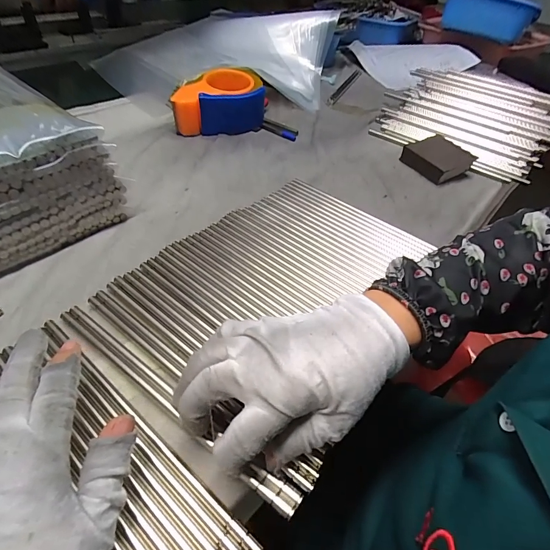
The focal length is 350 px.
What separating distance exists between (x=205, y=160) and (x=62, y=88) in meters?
0.456

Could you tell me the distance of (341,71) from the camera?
81.4 cm

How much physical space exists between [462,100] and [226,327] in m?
0.641

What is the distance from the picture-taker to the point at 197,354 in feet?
0.731

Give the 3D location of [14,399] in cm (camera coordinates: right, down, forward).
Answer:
(-14.5, 6.9, 19.6)

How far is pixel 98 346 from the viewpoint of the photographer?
0.910 feet

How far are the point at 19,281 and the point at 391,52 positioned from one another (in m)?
0.901

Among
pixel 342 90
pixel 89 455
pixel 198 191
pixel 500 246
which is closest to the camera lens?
pixel 89 455

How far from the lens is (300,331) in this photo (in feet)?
0.755

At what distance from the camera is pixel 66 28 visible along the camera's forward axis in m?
0.738

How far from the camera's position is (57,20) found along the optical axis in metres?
0.728

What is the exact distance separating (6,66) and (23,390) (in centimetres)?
70.5

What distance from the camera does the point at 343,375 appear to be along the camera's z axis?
0.207m

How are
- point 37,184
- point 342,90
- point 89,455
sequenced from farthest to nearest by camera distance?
point 342,90 → point 37,184 → point 89,455

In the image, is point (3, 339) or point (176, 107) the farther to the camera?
point (176, 107)

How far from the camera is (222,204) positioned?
16.48 inches

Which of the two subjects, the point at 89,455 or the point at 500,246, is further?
the point at 500,246

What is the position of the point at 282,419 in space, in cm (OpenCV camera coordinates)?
(0.4, 8.1, 19.7)

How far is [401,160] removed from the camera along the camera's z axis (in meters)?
0.531

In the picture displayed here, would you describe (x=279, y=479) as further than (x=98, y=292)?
No

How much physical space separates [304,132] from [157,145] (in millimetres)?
229

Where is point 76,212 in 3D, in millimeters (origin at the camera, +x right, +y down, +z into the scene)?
(-196, -62, 348)

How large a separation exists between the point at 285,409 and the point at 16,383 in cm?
15.5
